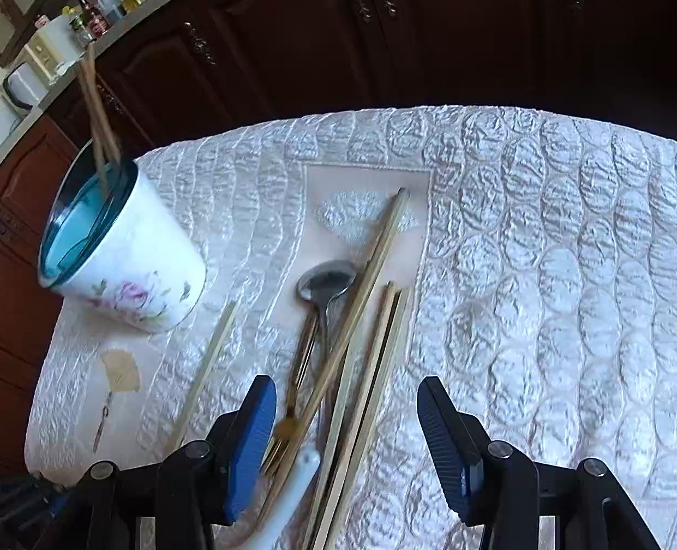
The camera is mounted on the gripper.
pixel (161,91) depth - 771 millimeters.
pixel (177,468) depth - 65 millimeters.
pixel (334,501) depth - 152 millimeters.
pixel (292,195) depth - 267 millimeters.
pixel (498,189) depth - 201 millimeters.
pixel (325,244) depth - 250 millimeters.
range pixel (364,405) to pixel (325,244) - 121 millimeters.
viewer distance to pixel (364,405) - 179 millimeters.
